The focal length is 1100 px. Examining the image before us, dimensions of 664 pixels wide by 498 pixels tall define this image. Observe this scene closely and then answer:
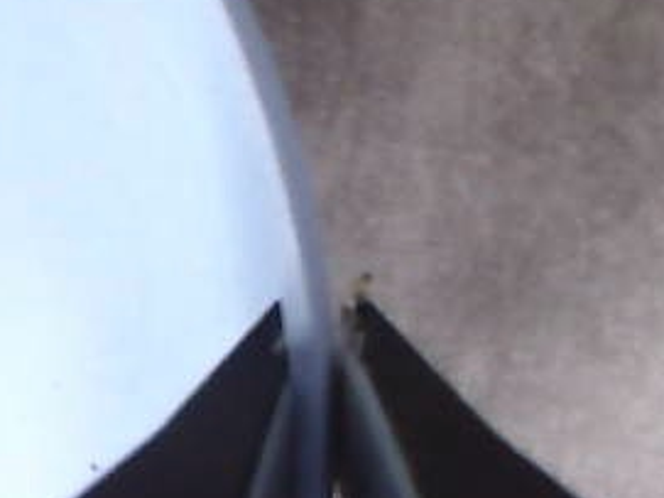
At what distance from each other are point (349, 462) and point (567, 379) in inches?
4.45

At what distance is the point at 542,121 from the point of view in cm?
21.8

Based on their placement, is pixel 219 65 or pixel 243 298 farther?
pixel 243 298

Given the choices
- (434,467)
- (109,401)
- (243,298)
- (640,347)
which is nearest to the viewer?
(434,467)

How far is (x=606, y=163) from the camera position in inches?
8.43

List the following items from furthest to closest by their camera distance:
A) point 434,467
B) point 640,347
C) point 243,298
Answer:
point 640,347, point 243,298, point 434,467

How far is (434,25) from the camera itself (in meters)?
0.22

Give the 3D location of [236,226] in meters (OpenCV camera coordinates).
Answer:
(-0.013, -0.003, 0.147)

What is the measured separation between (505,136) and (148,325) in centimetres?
8.9

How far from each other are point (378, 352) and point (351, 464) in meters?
0.01

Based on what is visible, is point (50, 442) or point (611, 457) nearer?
point (50, 442)

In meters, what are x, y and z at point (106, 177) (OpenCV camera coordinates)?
(-0.034, -0.011, 0.164)

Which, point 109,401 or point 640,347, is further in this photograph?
point 640,347

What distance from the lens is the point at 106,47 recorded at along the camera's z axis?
0.15 meters

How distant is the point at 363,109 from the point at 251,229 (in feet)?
0.30

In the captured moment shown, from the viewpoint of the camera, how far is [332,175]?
0.774ft

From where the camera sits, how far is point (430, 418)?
4.01 inches

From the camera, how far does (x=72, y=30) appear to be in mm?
158

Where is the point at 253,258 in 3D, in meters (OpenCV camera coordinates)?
(-0.010, 0.001, 0.146)

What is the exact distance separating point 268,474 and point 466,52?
141 mm

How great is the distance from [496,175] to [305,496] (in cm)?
11.8

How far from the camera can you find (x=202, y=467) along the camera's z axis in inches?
3.66

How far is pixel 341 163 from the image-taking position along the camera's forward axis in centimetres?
23.4
